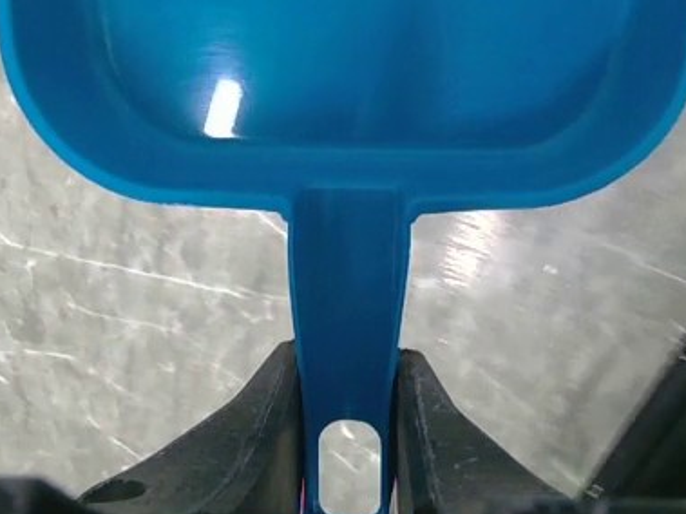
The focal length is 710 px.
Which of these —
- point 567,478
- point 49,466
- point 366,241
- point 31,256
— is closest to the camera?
point 366,241

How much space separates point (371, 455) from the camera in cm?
30.6

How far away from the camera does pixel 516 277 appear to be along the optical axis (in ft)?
0.870

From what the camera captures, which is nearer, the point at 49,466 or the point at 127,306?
the point at 127,306

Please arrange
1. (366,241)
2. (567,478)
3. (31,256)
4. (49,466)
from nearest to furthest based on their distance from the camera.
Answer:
(366,241) < (31,256) < (567,478) < (49,466)

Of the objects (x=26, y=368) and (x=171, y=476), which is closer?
(x=171, y=476)

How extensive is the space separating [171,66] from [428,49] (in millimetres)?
49

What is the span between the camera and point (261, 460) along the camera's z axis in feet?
0.307

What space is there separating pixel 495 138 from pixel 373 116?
0.024 metres

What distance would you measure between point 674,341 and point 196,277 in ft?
0.619

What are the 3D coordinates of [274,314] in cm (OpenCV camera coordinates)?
(-2.7, 2.3, 28.1)

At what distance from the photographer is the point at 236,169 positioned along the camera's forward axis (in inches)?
5.23

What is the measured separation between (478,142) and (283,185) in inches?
1.59

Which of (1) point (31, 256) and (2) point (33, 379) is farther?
(2) point (33, 379)

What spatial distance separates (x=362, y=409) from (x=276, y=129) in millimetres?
57

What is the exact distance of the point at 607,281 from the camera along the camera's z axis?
26.2 centimetres

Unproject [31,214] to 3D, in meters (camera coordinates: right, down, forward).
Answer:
(-0.116, -0.016, 0.273)

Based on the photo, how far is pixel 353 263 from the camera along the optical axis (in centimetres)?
12.6

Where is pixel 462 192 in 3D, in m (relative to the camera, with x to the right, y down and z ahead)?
(0.021, -0.011, 0.126)

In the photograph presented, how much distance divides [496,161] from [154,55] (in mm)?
68

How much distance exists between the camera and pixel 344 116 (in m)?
0.139

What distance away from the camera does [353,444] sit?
12.01 inches

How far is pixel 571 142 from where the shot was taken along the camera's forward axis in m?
0.134
